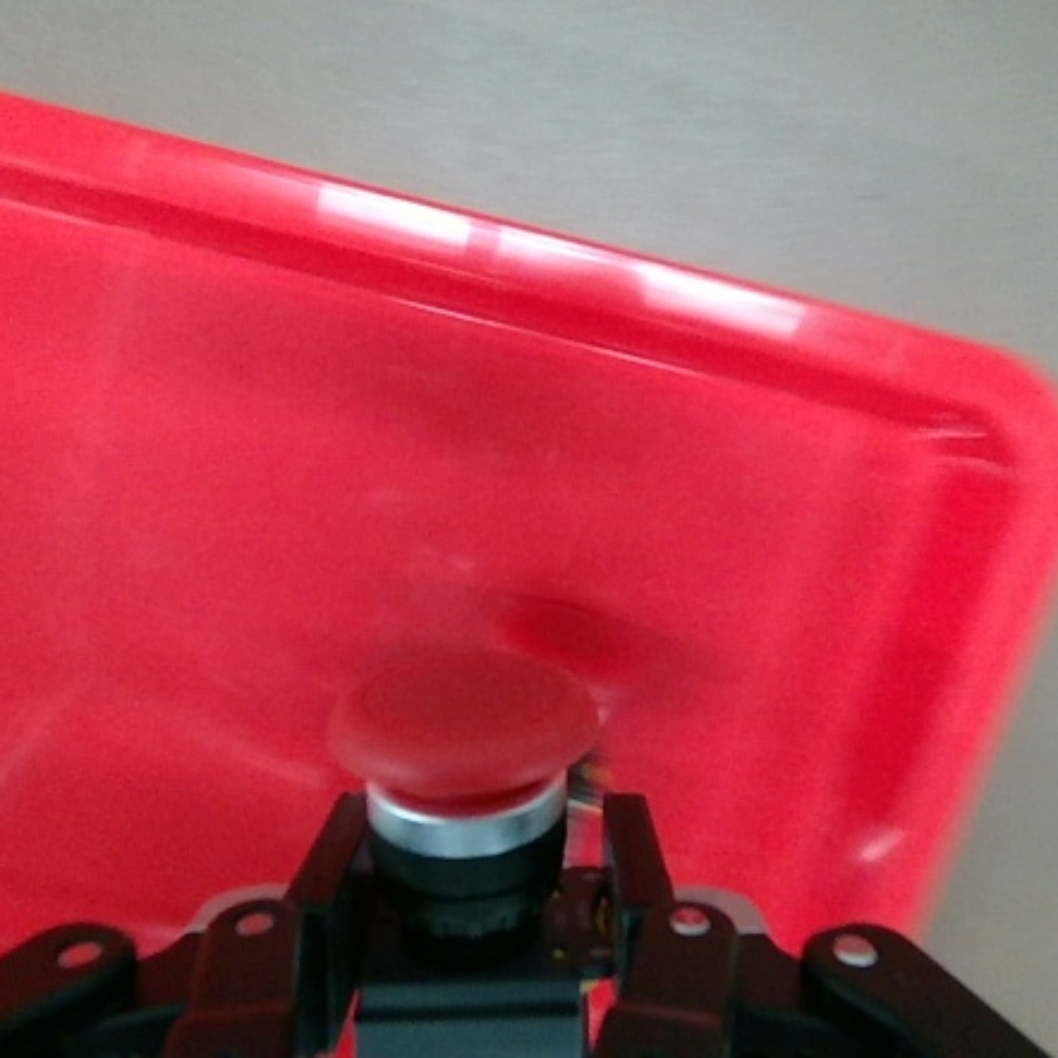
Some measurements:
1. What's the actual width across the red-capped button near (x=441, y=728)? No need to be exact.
about 4 centimetres
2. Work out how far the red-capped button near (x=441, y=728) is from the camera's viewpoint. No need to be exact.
about 13 centimetres
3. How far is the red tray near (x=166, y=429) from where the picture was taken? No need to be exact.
about 24 centimetres
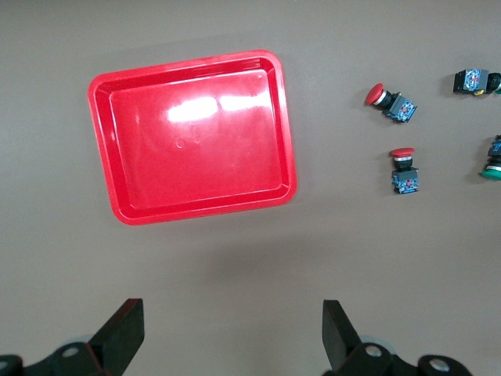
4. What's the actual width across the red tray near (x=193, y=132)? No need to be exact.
about 33 centimetres
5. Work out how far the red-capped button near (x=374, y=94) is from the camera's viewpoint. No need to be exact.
about 51 centimetres
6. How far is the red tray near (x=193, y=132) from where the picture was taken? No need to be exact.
about 54 centimetres
